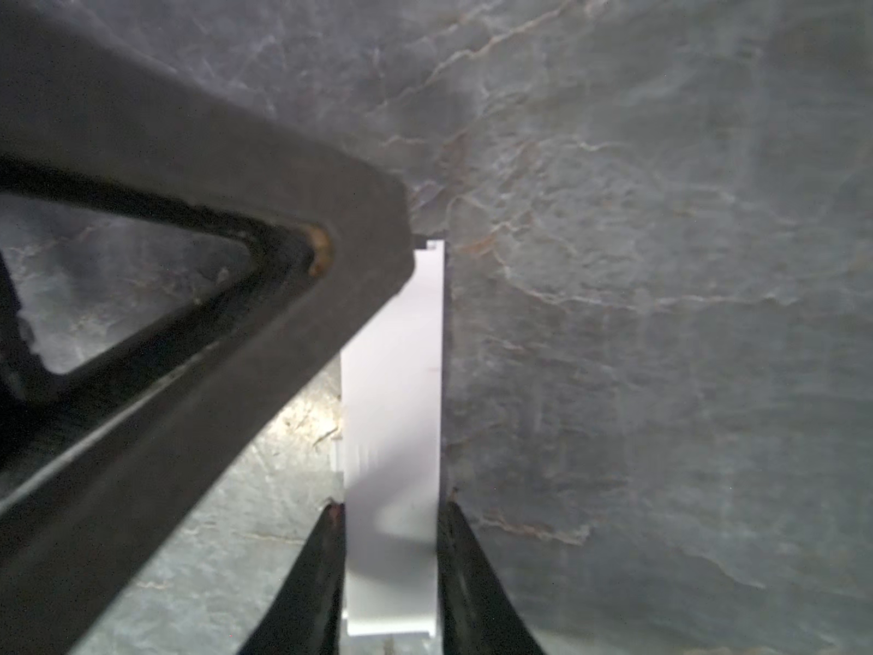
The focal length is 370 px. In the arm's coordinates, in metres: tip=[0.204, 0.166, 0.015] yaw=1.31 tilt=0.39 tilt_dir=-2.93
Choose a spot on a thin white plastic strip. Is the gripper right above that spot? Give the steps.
Thin white plastic strip: pixel (393, 356)
Where the gripper would land: (389, 528)
Error right in the picture ≈ 0.001 m
Error up in the picture ≈ 0.043 m
Picture right, in the arm's axes = (cos(yaw), sin(yaw)) = (cos(1.31), sin(1.31)) = (0.258, 0.966)
Picture up, in the arm's axes = (-sin(yaw), cos(yaw)) = (-0.966, 0.258)
Move = error right * picture right + error up * picture up = 0.001 * (0.258, 0.966) + 0.043 * (-0.966, 0.258) = (-0.041, 0.012) m
New position = tip + move = (0.204, 0.166) + (-0.041, 0.012) = (0.163, 0.178) m
Length of the move = sqrt((-0.041)^2 + 0.012^2) = 0.043 m
Lined up (within 0.02 m)? 0.043 >= 0.02, so no
